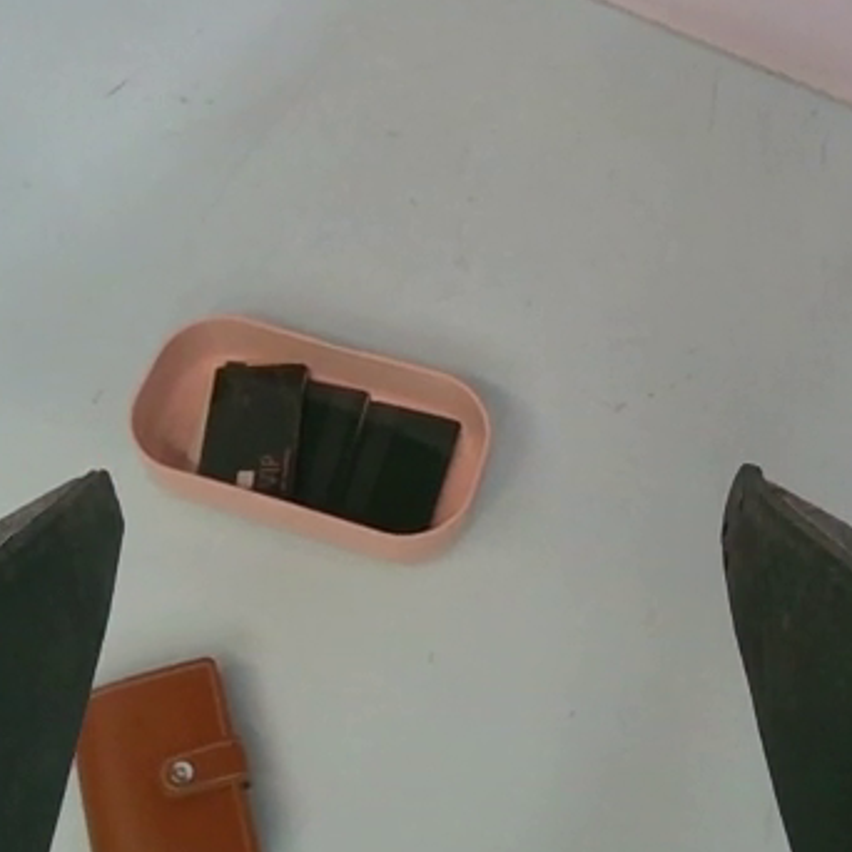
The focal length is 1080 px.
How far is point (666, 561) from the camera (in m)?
0.58
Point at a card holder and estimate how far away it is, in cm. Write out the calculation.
Position in the image: (160, 753)
Edge pixels: (85, 806), (247, 778)
Size in the image = √((247 - 85)² + (806 - 778)²) = 164 px
True size ≈ 7.3 cm
Distance from the camera = focal length × true size / size in the image = 1080 × 7.3 / 164 = 48.1 cm
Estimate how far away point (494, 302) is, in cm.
66.2
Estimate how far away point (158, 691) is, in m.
0.51
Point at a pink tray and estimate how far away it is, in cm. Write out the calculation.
Position in the image: (225, 337)
Edge pixels: (142, 384), (475, 485)
Size in the image = √((475 - 142)² + (485 - 384)²) = 348 px
True size ≈ 19.4 cm
Distance from the camera = focal length × true size / size in the image = 1080 × 19.4 / 348 = 60.2 cm
